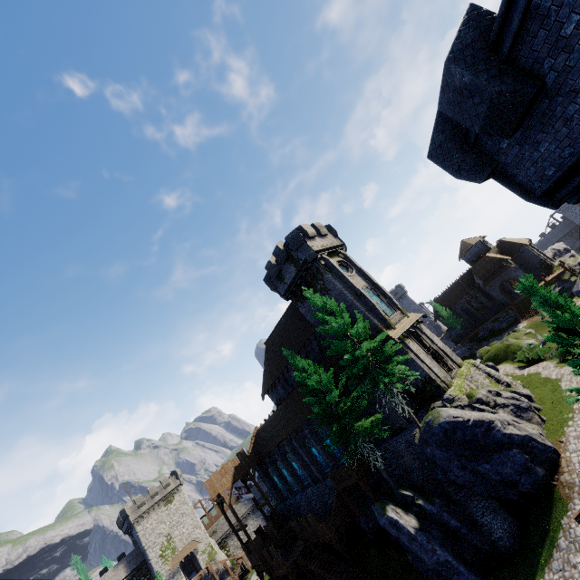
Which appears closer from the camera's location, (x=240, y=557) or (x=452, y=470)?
(x=452, y=470)

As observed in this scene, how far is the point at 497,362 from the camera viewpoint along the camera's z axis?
35875mm

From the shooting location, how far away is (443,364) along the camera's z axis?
25.6m

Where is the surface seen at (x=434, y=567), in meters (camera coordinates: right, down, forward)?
(9.36, 17.99, 18.78)

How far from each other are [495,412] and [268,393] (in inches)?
1023

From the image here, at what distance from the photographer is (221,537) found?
58906 millimetres

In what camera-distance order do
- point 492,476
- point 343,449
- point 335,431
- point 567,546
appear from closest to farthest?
point 567,546
point 492,476
point 335,431
point 343,449

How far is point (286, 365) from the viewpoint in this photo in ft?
115

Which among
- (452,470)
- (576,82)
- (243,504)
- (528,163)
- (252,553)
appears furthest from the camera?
(243,504)

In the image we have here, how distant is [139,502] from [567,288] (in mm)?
81884

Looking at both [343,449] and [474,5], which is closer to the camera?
[474,5]

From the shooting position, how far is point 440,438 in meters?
18.8

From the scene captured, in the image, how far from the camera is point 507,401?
845 inches

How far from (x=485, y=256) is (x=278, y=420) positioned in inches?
1814

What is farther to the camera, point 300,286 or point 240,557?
point 240,557

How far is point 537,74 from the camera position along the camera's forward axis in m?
5.24

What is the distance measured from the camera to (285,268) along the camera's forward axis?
103 feet

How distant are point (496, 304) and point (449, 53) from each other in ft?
204

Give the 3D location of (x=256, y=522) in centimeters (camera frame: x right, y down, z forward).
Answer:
(-707, 4967, 6197)

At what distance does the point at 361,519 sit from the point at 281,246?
88.2 feet

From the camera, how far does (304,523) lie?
29.0 meters

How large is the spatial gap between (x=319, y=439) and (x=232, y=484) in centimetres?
1306

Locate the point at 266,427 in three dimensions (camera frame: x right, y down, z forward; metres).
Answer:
(-3.09, 18.36, 38.78)
